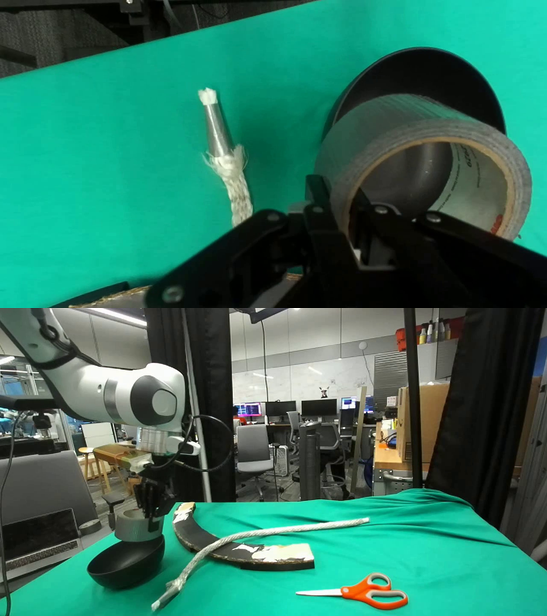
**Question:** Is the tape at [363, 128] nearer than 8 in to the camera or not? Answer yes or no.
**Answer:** Yes

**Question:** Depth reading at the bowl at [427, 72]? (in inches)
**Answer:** 11.6

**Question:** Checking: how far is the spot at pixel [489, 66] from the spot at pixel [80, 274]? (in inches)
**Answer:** 18.1

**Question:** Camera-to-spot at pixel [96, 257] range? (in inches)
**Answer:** 11.5

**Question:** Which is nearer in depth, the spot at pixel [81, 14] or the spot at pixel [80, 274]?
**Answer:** spot at pixel [80, 274]

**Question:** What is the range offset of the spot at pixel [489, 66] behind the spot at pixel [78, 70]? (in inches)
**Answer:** 2.4

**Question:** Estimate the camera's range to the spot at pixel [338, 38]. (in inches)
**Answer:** 12.3

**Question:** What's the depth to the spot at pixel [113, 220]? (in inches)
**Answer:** 11.5

